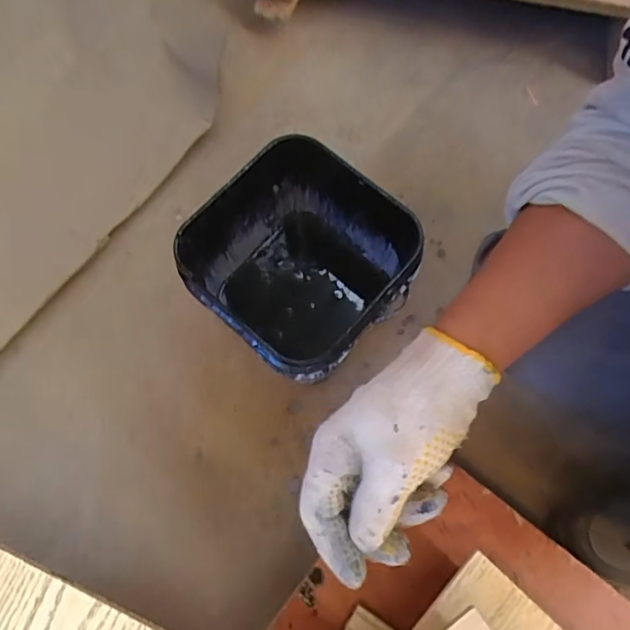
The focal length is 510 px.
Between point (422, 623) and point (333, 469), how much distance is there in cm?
21.3

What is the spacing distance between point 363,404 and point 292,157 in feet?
1.159

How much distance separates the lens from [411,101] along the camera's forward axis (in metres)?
0.820

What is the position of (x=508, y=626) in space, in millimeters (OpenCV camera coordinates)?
(160, 258, 423)

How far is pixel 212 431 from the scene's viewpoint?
25.45 inches

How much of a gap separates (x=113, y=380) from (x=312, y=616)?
36.6 centimetres

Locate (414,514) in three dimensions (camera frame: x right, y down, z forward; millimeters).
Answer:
(62, 125, 320)

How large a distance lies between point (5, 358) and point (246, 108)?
1.643 feet

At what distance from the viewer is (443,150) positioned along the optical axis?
82.0 centimetres

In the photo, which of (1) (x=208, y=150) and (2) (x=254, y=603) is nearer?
(2) (x=254, y=603)

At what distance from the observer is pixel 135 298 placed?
0.675 metres

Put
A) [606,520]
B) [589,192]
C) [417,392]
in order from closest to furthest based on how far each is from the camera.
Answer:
[417,392] → [589,192] → [606,520]

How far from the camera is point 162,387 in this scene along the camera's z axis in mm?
658

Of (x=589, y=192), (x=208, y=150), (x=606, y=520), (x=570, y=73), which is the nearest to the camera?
(x=589, y=192)

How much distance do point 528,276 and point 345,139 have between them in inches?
19.89

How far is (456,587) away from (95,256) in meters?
0.588

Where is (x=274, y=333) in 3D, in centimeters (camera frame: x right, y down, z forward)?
(-5.1, 2.3, 63.2)

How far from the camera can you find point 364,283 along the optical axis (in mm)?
646

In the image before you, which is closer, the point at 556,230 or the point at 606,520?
the point at 556,230

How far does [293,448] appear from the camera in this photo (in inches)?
24.76

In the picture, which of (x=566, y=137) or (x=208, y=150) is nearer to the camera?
(x=566, y=137)

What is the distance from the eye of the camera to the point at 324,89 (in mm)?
847

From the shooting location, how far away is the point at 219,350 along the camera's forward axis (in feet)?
2.218
